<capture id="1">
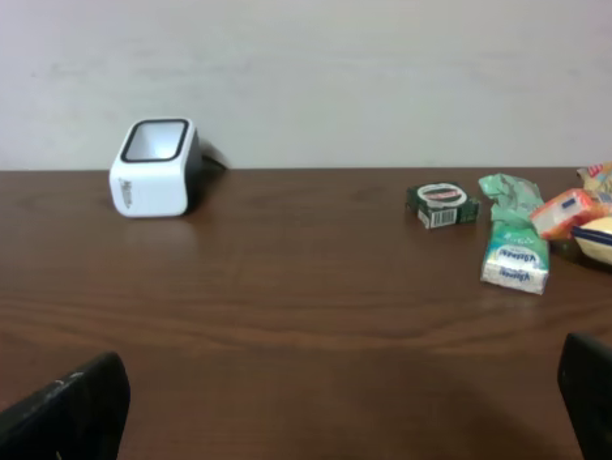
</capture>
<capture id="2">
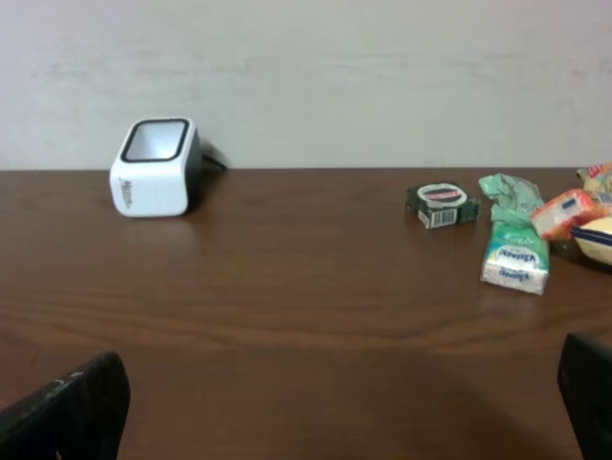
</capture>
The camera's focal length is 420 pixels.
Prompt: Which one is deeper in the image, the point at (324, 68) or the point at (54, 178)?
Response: point at (54, 178)

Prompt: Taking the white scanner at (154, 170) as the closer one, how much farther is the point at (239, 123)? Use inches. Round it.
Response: 5

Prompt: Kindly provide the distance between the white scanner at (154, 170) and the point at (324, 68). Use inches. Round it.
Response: 10

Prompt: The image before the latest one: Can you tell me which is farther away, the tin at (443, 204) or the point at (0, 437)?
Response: tin at (443, 204)

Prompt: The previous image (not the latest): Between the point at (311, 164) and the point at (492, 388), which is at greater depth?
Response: point at (311, 164)

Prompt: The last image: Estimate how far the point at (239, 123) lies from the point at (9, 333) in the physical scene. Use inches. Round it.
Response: 14

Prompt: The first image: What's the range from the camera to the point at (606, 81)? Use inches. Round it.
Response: 20

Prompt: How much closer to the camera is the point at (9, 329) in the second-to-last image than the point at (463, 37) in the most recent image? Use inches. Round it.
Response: 5

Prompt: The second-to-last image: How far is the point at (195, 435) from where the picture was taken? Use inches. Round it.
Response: 11

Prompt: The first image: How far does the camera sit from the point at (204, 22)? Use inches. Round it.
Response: 21

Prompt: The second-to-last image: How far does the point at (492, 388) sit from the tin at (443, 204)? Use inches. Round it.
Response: 9

